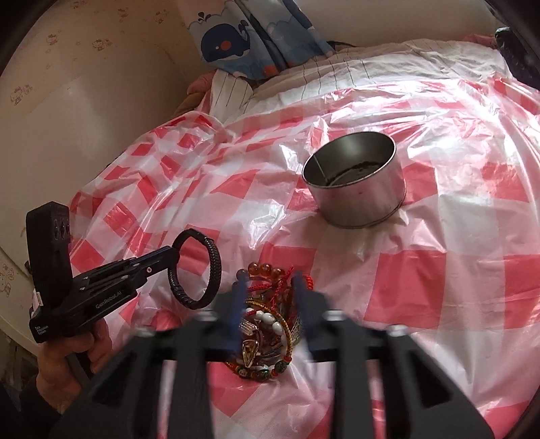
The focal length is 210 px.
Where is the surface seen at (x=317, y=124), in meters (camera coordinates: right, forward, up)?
(0.078, 0.315, 0.171)

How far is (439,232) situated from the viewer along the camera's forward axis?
0.123m

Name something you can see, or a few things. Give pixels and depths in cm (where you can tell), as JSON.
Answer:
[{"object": "tin", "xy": [358, 189], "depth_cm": 15.1}, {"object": "black bracelet", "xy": [213, 266]}, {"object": "plastic sheet", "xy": [439, 270], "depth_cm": 11.0}]

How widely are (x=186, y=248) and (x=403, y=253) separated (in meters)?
0.227

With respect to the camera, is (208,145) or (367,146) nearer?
(367,146)

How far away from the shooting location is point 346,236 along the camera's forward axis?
0.180 m

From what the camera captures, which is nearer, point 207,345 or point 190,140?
point 207,345

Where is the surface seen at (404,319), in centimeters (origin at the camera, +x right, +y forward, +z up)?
(8.9, 10.7, -6.2)

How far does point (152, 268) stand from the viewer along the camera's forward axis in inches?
6.92

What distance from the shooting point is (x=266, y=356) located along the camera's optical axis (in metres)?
0.130

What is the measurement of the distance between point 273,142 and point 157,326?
303 mm

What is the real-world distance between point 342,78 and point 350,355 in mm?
689

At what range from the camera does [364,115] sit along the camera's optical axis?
0.285 metres

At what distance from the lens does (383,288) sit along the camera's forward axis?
0.130 meters

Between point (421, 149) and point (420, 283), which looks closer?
point (420, 283)

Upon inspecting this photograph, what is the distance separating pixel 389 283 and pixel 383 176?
0.271ft

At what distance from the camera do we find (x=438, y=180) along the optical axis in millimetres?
147

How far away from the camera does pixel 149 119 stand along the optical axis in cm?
85.0
